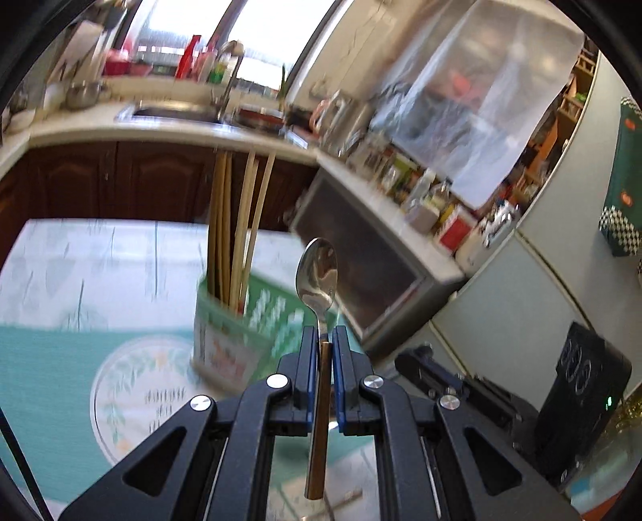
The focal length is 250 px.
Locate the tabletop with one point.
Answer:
[80, 261]

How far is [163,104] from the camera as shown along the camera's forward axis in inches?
34.09

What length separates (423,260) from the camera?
612 mm

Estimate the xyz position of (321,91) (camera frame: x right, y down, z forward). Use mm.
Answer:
(10, -1237, 1388)

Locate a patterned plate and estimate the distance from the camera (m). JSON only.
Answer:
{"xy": [133, 385], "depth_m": 0.204}

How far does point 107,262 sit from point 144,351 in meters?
0.176

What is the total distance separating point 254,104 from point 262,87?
0.156 meters

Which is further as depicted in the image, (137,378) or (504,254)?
(504,254)

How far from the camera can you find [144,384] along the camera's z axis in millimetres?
215

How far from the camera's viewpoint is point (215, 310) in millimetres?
192

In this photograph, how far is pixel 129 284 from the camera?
11.57 inches

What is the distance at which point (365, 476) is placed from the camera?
0.790 ft

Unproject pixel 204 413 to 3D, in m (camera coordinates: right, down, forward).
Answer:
(-0.037, 0.046, 0.064)

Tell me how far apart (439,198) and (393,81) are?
855mm

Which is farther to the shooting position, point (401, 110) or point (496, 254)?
point (401, 110)

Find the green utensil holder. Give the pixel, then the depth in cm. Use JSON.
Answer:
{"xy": [241, 325], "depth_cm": 19.4}

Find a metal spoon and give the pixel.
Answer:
(318, 277)

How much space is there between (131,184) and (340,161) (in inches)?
36.16

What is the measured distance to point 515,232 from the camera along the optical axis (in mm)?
432

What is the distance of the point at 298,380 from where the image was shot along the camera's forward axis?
0.084 meters
